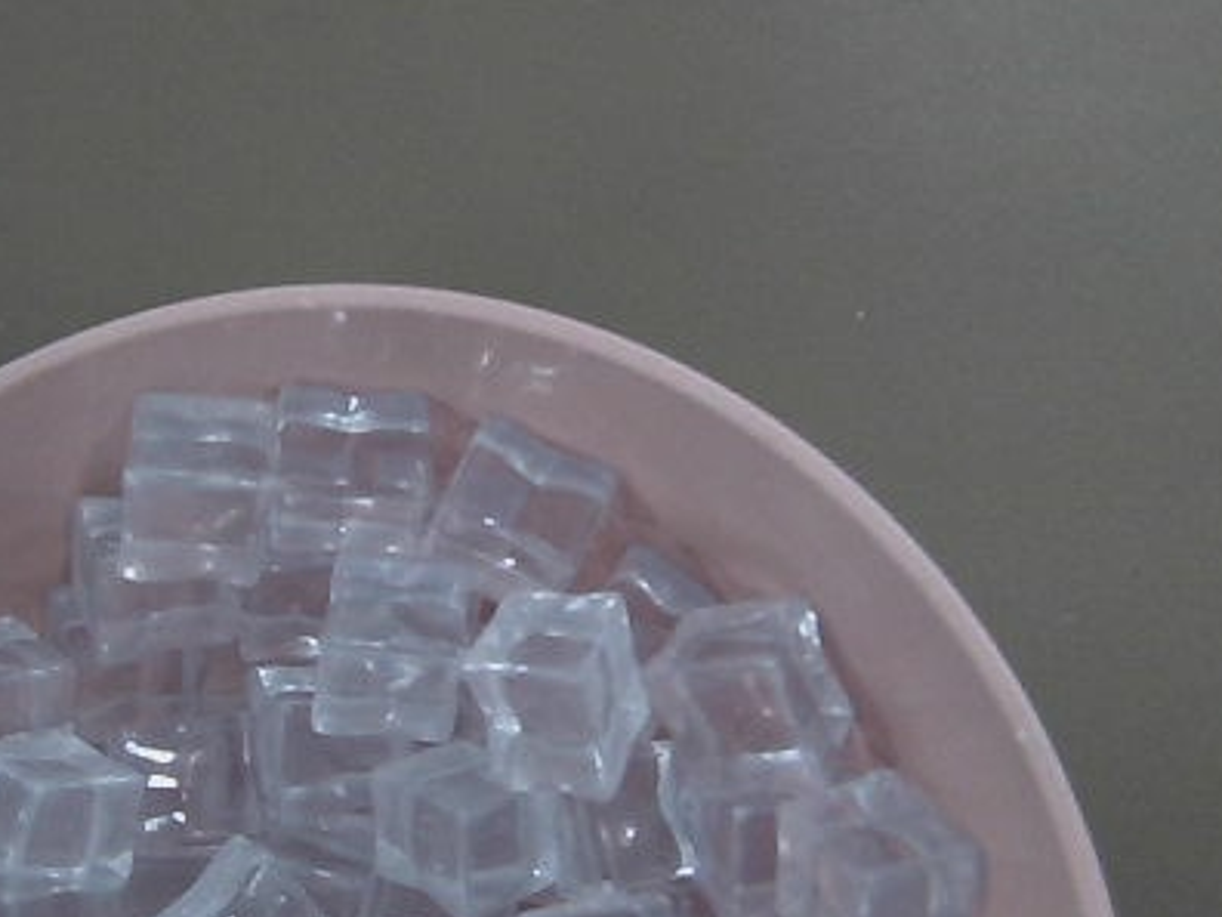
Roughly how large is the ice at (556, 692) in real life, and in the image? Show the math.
True span ≈ 3.3 cm
Endpoints: (532, 589), (581, 794)
Apparent span = √((581 - 532)² + (794 - 589)²) = 211 px
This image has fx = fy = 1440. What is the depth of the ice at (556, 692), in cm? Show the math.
Depth = focal length × true span / apparent span = 1440 × 3.3 / 211 = 22.5 cm
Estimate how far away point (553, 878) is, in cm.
22.9
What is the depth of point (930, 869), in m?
0.209
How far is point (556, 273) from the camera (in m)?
0.301
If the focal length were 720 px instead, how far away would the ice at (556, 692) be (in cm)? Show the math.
Depth = focal length × true span / apparent span = 720 × 3.3 / 211 = 11.3 cm
